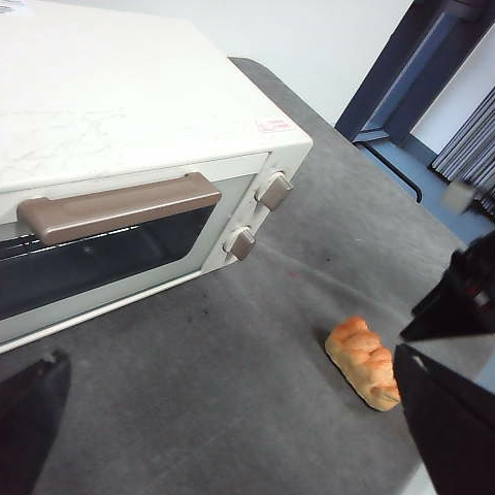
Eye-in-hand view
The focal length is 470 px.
[request] How far is the beige handle from where the fingertips are?
A: 10 cm
B: 3 cm
C: 18 cm
D: 6 cm
[reply] C: 18 cm
[request] Am I to the right of the loaf, meaning I should slide left?
A: No
B: Yes
[reply] A: No
[request] Would you say the end effector should go up or down, in its camera view, to point directly at the loaf?
A: down
B: up
[reply] A: down
[request] How far does the arm still need to advance before the fingertips are even with the oven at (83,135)?
A: 9 cm
B: 19 cm
[reply] B: 19 cm
